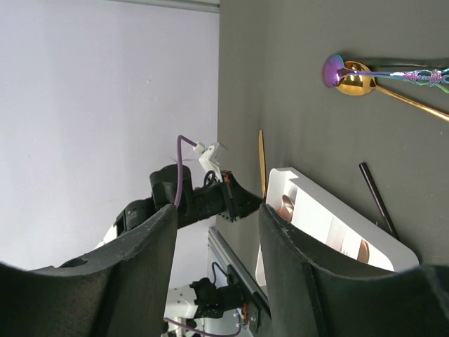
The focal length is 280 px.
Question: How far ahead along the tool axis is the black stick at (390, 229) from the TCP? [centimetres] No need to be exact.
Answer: 7

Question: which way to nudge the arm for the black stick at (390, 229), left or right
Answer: right

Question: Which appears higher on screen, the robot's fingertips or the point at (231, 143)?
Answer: the point at (231, 143)

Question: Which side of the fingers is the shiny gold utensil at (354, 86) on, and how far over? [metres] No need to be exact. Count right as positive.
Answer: 0.17

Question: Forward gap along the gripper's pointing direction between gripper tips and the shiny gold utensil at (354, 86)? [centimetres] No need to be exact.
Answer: 22

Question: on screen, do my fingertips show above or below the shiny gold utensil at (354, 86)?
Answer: below

